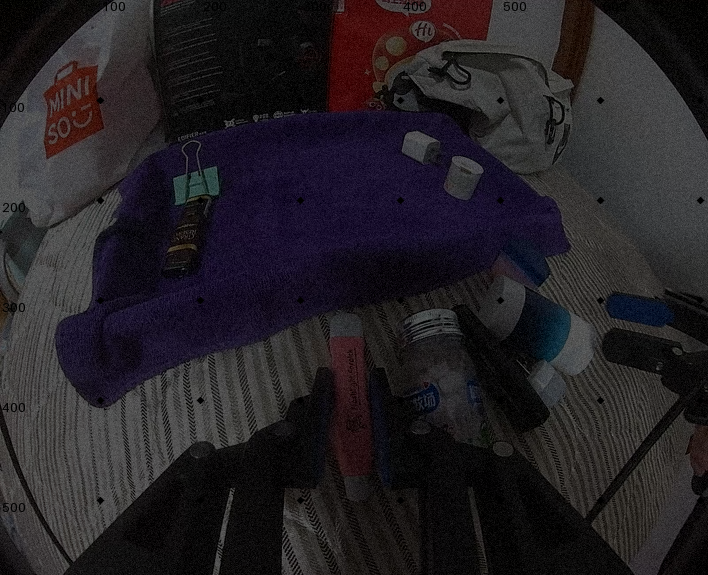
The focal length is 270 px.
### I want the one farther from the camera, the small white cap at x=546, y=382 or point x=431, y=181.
Point x=431, y=181.

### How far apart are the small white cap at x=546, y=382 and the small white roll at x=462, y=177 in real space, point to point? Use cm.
17.3 centimeters.

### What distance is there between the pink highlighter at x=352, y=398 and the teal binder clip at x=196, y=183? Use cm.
20.3 centimeters.

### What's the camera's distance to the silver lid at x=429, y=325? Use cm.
11.7 centimeters.

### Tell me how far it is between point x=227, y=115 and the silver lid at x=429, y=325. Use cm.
33.8 centimeters.

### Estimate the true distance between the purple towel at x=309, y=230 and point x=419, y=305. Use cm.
8.7 centimeters.

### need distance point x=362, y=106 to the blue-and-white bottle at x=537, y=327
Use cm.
32.5 centimeters.

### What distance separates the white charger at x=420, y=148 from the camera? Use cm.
22.9 centimeters.

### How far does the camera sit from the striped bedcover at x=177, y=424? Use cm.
10.6 centimeters.

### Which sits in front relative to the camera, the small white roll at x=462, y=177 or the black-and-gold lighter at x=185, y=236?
The black-and-gold lighter.

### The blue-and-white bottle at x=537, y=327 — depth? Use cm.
11.9 centimeters.

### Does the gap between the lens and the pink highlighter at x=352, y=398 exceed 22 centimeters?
No.

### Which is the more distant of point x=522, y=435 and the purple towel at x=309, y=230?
The purple towel at x=309, y=230.

